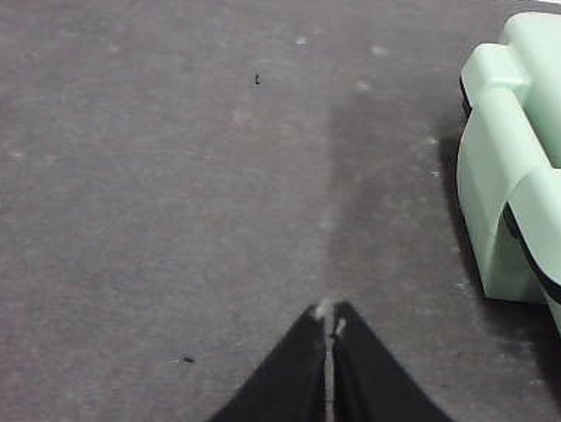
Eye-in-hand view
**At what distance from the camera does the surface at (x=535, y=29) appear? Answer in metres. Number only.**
0.351

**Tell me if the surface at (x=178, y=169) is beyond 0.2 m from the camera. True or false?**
true

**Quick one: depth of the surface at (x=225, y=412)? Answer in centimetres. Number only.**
8.6

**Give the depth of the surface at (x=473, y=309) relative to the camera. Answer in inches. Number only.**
11.8

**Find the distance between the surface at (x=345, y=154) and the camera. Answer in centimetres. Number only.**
39.2

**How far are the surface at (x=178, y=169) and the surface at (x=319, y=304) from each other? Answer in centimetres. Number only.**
12.2

